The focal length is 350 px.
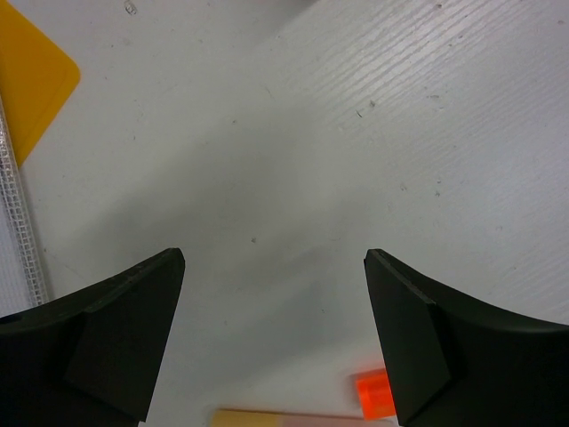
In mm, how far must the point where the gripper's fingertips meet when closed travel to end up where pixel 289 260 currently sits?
46

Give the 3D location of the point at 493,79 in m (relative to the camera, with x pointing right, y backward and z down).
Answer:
(0.100, -0.165, -0.067)

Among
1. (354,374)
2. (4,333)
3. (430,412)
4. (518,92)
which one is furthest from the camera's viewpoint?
(354,374)

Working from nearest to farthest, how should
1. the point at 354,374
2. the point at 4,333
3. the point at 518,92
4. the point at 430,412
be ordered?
the point at 4,333, the point at 430,412, the point at 518,92, the point at 354,374

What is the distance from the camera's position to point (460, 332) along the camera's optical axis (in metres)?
0.068

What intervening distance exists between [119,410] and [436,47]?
0.191 m

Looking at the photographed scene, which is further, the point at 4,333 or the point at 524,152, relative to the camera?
the point at 524,152

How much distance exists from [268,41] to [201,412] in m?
0.225

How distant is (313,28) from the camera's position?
0.164 metres

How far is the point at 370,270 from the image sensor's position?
0.145 meters

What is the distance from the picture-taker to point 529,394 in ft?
0.177

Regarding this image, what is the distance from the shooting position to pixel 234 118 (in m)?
0.176

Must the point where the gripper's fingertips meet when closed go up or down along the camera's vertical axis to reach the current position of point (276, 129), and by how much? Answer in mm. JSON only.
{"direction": "up", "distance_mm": 61}

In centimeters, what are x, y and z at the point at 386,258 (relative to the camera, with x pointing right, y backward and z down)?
(3.7, -12.8, 1.5)

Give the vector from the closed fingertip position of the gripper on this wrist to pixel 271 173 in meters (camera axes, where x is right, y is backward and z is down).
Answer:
(-0.002, -0.033, -0.040)

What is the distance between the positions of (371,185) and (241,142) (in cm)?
7.1

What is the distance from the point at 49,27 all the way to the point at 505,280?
27.2 cm

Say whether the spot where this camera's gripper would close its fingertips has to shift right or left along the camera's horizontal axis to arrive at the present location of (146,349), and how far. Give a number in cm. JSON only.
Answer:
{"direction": "left", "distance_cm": 4.0}

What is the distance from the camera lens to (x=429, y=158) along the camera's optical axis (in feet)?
0.578

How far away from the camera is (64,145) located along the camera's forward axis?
0.184m

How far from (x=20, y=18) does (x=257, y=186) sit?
14.2cm

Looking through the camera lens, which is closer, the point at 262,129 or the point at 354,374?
the point at 262,129

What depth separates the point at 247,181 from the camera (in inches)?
7.26

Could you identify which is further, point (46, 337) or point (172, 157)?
point (172, 157)

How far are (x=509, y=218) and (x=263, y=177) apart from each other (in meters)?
0.132

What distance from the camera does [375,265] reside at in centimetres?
13.5

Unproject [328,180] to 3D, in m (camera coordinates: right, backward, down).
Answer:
(0.022, -0.182, -0.020)
